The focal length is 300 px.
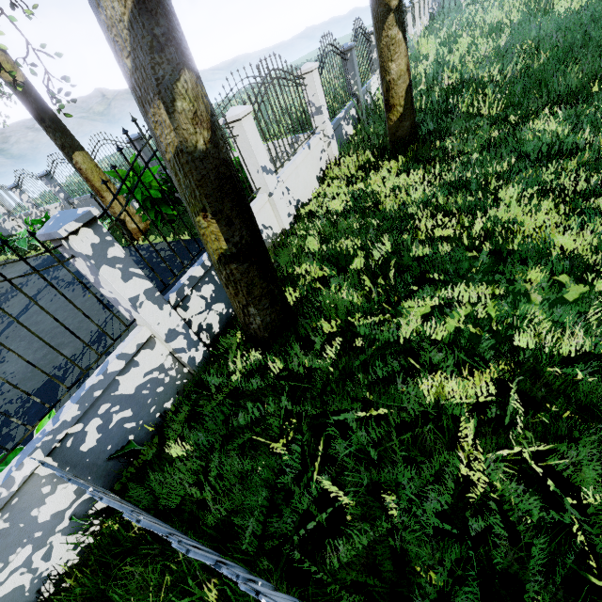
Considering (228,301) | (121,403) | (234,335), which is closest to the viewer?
(121,403)

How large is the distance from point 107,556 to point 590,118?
368 inches

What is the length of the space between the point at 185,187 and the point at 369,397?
263 cm

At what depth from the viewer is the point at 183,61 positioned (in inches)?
94.5

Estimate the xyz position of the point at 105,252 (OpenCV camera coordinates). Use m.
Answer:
(-1.98, -0.49, 3.05)

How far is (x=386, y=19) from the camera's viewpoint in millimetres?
5254

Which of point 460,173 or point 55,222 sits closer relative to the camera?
point 55,222

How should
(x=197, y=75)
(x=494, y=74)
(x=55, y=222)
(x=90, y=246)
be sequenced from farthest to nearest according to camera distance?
1. (x=494, y=74)
2. (x=90, y=246)
3. (x=55, y=222)
4. (x=197, y=75)

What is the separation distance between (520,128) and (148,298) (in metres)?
7.21

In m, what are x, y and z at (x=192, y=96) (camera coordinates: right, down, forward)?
(-0.89, -1.68, 2.46)

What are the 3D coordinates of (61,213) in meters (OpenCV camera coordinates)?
(-2.23, -0.81, 2.80)

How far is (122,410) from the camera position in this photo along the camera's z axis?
3.36 metres

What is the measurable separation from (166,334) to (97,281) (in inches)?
36.8

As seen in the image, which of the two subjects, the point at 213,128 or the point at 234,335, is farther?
the point at 234,335

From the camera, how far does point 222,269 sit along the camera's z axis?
3.30 metres

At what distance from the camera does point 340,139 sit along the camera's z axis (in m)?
8.53

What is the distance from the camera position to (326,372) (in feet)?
11.1

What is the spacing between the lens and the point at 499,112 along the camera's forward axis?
669 centimetres

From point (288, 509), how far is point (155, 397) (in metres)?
2.20

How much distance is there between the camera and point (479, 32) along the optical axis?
45.0 feet

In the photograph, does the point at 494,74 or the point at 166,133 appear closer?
the point at 166,133

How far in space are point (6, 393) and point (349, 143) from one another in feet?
31.8

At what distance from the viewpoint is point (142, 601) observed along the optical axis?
2.41 m
